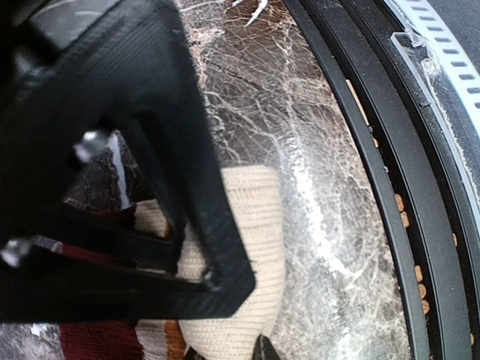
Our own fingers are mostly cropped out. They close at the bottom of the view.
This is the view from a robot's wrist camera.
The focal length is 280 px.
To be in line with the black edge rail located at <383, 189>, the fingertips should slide 72mm to the right.
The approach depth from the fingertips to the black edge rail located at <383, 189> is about 48mm.
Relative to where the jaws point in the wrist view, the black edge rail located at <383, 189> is 40mm up.
